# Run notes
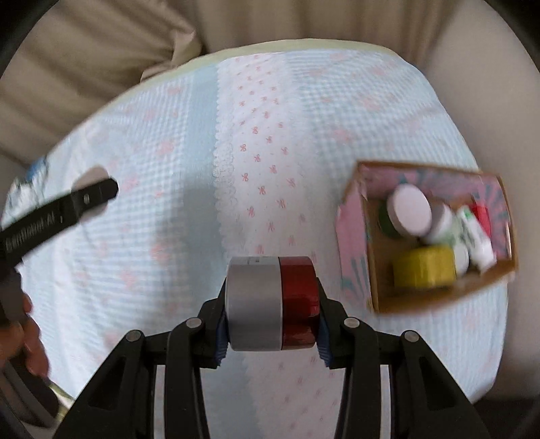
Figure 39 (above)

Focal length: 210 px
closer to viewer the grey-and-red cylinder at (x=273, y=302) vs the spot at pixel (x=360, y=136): the grey-and-red cylinder at (x=273, y=302)
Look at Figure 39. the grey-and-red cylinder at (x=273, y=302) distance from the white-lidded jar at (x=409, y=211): 24.4 cm
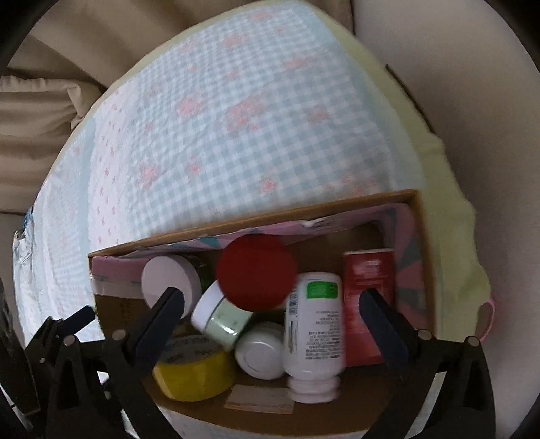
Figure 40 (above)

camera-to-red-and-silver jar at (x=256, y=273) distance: 13.8 cm
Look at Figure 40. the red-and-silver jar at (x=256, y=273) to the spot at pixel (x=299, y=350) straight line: 6.8 cm
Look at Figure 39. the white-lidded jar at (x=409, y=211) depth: 23.4 cm
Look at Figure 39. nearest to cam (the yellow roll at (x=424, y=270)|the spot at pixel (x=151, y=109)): the yellow roll at (x=424, y=270)
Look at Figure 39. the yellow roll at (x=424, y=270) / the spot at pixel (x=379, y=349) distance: 19.0 cm
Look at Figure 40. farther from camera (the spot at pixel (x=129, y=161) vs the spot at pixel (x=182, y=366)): the spot at pixel (x=129, y=161)
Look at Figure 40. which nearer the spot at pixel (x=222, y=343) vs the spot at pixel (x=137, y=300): the spot at pixel (x=222, y=343)
